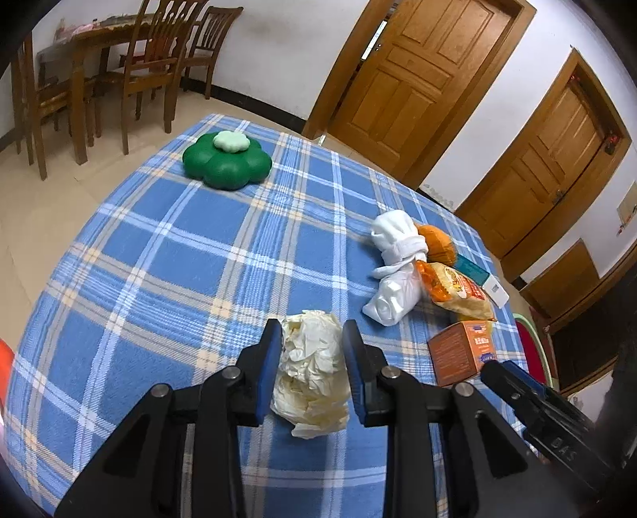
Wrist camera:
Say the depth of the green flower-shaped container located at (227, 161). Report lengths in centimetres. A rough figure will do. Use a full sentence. The camera sees the green flower-shaped container located at (227, 161) at a depth of 21 centimetres.
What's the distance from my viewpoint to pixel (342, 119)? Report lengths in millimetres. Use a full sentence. From the viewpoint of this photo, pixel (342, 119) is 1839 millimetres away.
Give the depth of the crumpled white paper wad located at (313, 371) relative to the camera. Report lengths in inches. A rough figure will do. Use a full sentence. Looking through the camera, the crumpled white paper wad located at (313, 371) is about 4 inches away.
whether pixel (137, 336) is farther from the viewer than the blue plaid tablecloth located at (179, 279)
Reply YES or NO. NO
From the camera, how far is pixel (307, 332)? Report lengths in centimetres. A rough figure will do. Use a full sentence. The z-distance from the camera to pixel (307, 332) is 11 centimetres.
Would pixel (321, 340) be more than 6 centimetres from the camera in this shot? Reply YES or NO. YES
